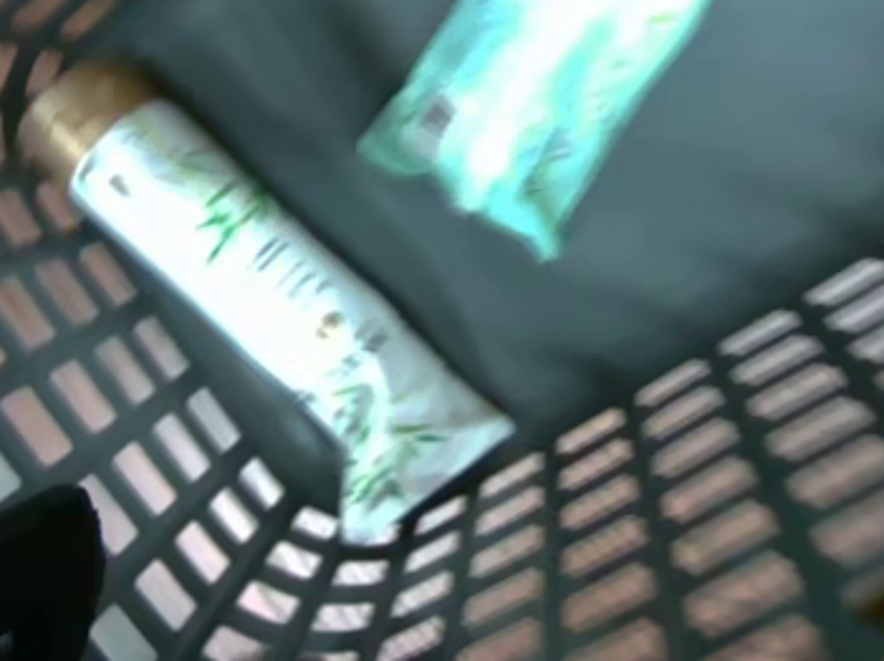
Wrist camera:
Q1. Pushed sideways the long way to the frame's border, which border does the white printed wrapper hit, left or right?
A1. Right

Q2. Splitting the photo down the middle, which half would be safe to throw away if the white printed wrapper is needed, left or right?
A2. Right

